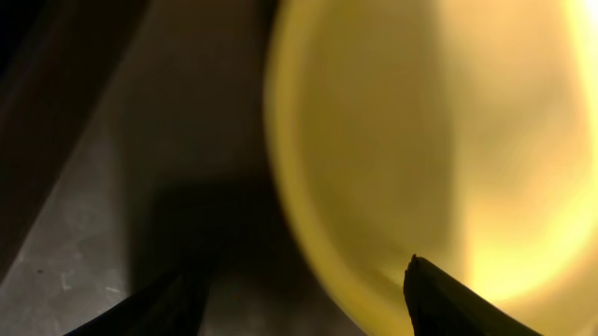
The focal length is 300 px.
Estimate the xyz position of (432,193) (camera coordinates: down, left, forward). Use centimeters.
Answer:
(1.0, -5.1, 11.8)

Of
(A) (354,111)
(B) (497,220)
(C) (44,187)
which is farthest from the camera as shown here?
(B) (497,220)

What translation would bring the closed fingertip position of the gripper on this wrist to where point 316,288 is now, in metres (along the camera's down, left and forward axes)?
(0.008, -0.006, 0.010)

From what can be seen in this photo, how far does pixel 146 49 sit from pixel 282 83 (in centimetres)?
4.1

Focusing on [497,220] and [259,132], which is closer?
[259,132]

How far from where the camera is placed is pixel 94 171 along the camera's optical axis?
0.279 feet

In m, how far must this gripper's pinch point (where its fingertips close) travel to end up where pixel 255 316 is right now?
0.02

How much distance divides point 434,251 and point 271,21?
103mm

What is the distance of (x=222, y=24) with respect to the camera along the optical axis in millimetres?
93

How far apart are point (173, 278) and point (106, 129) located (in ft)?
0.15

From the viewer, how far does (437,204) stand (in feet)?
0.39

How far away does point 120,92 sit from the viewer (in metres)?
0.09

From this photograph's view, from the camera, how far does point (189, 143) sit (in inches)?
3.62

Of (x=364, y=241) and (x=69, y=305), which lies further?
(x=364, y=241)

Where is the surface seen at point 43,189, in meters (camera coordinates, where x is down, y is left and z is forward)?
(0.005, 0.070, 0.082)

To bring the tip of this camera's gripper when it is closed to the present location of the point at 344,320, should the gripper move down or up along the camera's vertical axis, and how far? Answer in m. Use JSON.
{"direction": "down", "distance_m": 0.021}

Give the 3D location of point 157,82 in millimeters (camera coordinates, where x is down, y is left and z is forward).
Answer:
(-25, 42, 89)

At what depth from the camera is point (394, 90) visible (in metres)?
0.11

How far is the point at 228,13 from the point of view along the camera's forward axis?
9.4 centimetres

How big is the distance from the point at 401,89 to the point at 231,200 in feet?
0.24

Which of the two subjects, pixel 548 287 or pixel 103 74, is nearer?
pixel 103 74

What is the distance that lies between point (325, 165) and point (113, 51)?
2.83 inches

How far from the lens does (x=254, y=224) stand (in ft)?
0.32

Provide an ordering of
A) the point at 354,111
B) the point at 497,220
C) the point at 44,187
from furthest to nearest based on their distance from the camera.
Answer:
the point at 497,220, the point at 354,111, the point at 44,187

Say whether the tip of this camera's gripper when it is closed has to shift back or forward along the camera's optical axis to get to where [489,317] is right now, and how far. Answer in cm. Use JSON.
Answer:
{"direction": "back", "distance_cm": 3.3}

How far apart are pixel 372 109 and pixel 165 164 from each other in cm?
7.1

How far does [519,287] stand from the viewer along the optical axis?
13.2 cm
